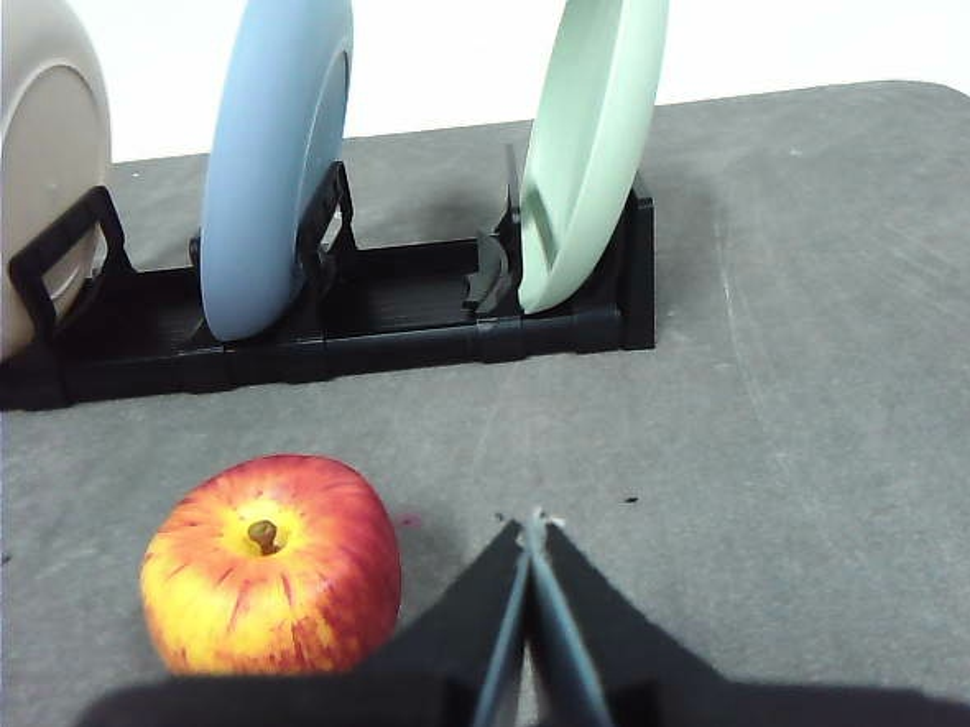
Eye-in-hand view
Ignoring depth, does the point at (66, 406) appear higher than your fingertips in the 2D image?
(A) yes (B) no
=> A
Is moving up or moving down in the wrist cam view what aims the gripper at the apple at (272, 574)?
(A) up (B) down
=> B
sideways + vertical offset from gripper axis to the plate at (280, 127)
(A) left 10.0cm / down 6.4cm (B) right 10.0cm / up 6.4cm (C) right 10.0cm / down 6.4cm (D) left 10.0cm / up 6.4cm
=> D
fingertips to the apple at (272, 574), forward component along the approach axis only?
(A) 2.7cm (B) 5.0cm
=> B
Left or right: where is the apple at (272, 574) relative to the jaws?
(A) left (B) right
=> A
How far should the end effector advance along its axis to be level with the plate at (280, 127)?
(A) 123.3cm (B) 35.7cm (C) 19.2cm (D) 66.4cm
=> C
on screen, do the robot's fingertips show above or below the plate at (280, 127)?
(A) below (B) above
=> A
